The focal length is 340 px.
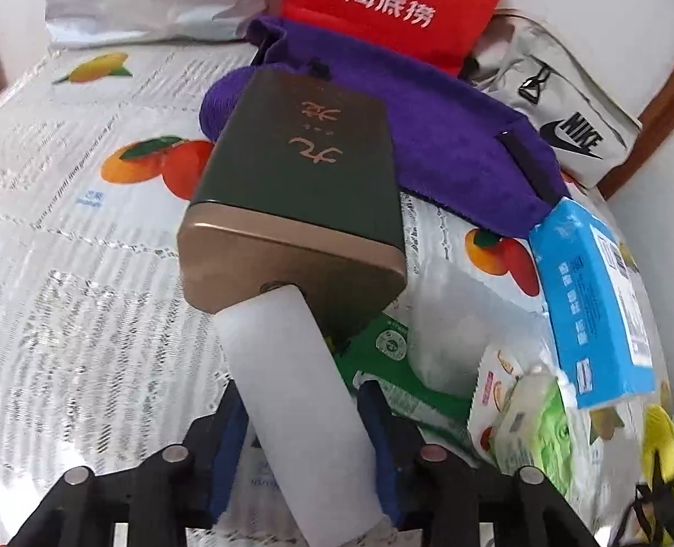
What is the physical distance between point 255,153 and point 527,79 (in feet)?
1.388

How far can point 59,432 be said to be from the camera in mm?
91

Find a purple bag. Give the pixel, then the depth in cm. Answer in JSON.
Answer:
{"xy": [446, 131], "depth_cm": 31.3}

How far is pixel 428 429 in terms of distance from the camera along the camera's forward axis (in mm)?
131

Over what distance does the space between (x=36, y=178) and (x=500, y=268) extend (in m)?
0.325

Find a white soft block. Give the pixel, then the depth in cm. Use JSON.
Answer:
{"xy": [303, 417], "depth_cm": 9.2}

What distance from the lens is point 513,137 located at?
0.356 metres

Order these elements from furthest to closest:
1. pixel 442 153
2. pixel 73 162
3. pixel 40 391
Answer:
1. pixel 442 153
2. pixel 73 162
3. pixel 40 391

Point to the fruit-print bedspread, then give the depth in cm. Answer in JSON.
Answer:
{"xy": [33, 263], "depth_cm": 12.0}

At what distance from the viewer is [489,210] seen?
232 millimetres

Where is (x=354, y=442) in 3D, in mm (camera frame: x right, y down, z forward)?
(6, 49, 91)

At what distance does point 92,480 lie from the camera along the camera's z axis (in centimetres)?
5.4

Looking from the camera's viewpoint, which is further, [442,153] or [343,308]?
[442,153]

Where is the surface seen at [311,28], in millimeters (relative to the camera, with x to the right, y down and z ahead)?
(-19, -266, 294)

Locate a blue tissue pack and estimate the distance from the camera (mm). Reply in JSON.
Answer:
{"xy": [589, 296], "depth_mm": 192}

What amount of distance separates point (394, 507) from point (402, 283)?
0.073 metres

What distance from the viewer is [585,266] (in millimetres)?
199

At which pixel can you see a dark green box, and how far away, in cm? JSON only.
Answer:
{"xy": [308, 186], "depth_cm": 11.6}

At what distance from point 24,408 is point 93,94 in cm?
24.3

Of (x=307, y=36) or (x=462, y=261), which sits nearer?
(x=462, y=261)

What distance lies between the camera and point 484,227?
239 millimetres

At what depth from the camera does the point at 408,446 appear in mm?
81
